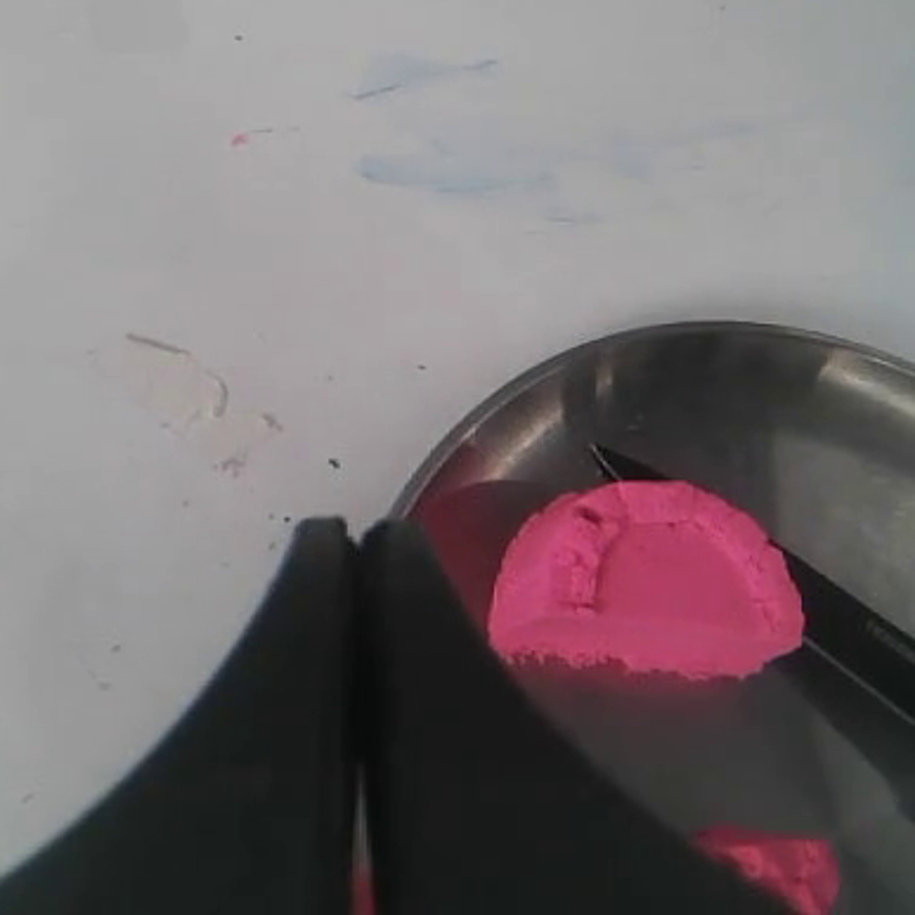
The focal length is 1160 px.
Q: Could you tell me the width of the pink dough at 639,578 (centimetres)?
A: 4.5 cm
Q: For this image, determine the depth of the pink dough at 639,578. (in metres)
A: 0.275 m
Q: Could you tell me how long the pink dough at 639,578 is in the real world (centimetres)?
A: 7.0 cm
